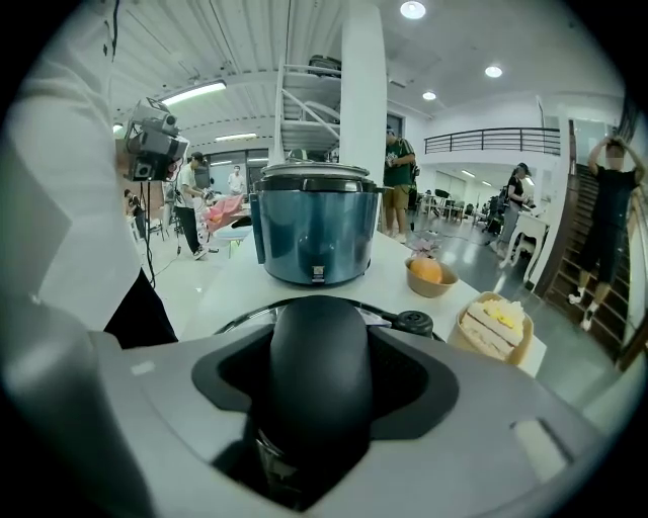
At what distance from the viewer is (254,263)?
0.395m

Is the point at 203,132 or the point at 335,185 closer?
the point at 335,185

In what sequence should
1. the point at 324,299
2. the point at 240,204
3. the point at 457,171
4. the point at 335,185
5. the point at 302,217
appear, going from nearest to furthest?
1. the point at 324,299
2. the point at 335,185
3. the point at 302,217
4. the point at 240,204
5. the point at 457,171

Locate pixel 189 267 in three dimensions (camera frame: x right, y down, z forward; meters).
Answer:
(-1.950, 0.202, 1.805)

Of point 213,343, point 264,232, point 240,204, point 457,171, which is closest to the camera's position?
point 213,343

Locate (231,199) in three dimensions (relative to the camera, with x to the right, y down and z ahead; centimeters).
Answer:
(-198.3, -115.4, 289.0)

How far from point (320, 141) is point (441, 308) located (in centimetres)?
170.3

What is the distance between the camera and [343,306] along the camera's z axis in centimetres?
10.8

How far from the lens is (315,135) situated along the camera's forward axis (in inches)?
46.15

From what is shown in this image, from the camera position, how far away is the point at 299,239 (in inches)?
9.14

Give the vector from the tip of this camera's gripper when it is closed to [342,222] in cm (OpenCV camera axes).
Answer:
(3.5, -10.1, 12.0)

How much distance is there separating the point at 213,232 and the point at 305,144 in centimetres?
241.3

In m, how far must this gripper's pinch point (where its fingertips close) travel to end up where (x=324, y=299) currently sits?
0.020

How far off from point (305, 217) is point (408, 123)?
7.998m

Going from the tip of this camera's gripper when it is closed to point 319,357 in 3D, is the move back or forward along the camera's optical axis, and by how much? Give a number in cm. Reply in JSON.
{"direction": "back", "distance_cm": 2.8}

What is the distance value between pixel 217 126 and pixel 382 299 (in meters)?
5.612

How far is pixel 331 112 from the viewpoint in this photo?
3.322 feet

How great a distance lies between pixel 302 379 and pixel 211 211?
3.530m

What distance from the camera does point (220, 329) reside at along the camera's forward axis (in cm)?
19.5

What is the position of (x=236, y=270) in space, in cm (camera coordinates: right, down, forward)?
(-22.2, 4.3, 35.7)

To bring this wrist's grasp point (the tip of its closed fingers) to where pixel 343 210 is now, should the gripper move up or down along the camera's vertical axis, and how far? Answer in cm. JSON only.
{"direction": "up", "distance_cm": 11.6}

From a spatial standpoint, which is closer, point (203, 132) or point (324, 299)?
point (324, 299)

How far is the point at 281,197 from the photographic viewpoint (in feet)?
0.708

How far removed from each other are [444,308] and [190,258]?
3.019 metres

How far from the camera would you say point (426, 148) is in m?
5.445

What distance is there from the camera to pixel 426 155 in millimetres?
5524

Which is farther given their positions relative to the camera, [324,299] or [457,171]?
[457,171]
